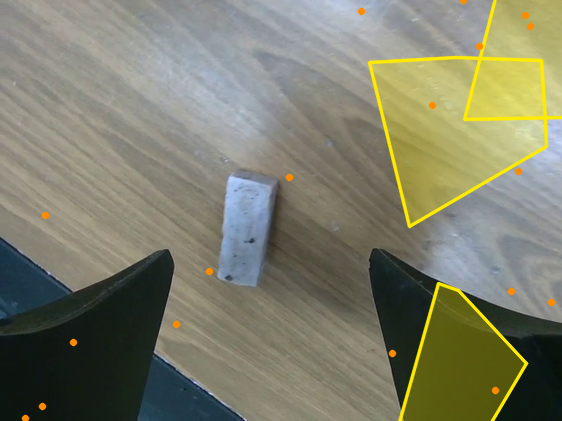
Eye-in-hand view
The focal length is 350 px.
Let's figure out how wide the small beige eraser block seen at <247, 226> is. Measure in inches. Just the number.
0.8
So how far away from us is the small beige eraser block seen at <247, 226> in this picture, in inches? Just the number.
6.1
